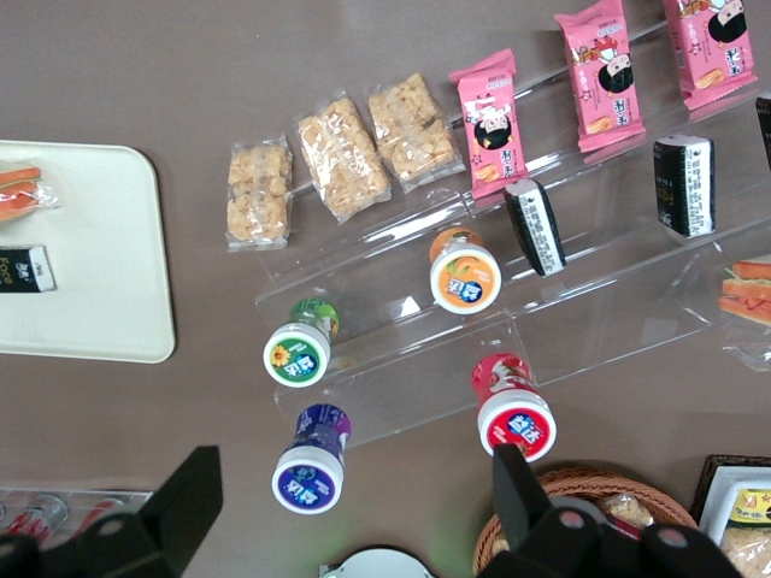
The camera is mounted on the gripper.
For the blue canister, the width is 5 cm.
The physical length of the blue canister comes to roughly 9 cm.
